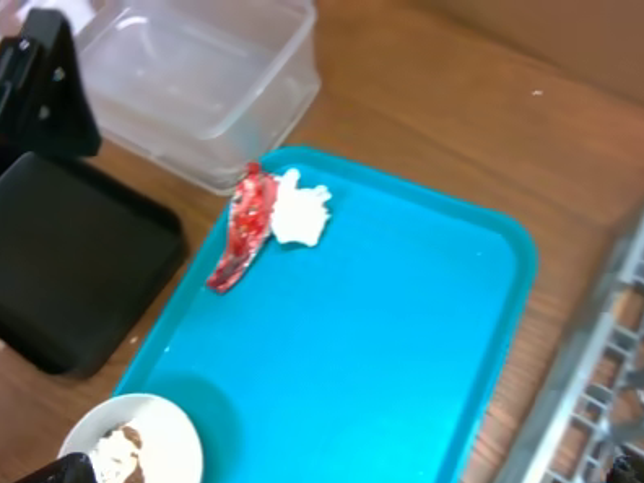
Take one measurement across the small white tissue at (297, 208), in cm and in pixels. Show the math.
Actual size ≈ 5.4 cm
Edge pixels: (275, 203), (329, 215)
Size in the image = sqrt((329 - 275)^2 + (215 - 203)^2) = 55 px
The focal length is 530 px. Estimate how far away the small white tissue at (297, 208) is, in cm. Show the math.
Depth = focal length * actual size / size in the image = 530 * 5.4 / 55 = 52.0 cm
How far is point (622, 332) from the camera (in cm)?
45.1
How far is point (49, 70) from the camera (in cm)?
25.7
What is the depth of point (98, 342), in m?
0.51
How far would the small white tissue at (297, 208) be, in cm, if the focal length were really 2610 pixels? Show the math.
Depth = focal length * actual size / size in the image = 2610 * 5.4 / 55 = 256.3 cm
